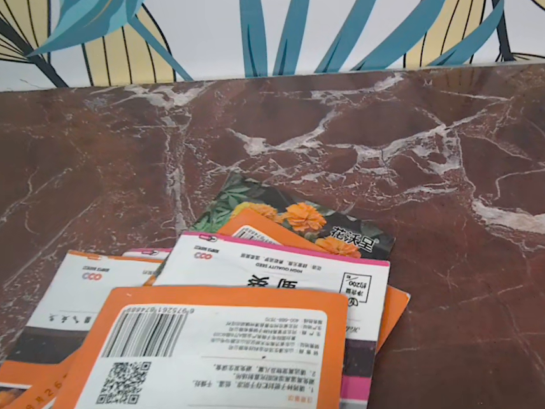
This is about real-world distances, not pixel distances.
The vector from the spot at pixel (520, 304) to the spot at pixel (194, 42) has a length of 36.0 centimetres.
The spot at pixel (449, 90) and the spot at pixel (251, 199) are 21.1 centimetres apart.
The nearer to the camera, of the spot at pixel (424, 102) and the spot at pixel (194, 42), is the spot at pixel (424, 102).
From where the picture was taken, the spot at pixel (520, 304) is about 20.5 centimetres away.
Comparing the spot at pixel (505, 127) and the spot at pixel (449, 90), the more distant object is the spot at pixel (449, 90).
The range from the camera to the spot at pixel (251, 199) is 27.9 centimetres.
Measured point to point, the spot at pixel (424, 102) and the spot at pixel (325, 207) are 15.5 centimetres apart.
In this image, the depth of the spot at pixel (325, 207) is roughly 27.0 centimetres.
